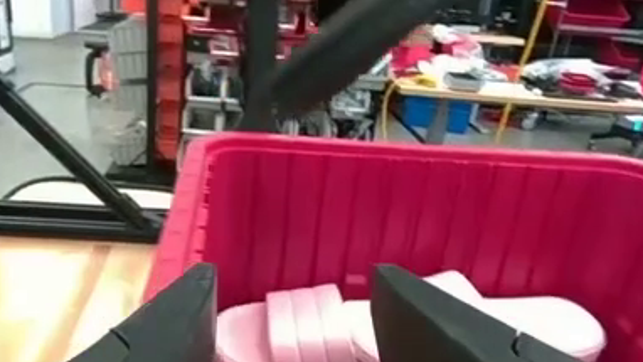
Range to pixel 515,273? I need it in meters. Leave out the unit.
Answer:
0.593
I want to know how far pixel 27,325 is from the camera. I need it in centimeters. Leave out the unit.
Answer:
50.5
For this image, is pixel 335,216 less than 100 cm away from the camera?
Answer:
yep
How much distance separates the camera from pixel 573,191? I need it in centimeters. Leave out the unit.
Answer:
56.4
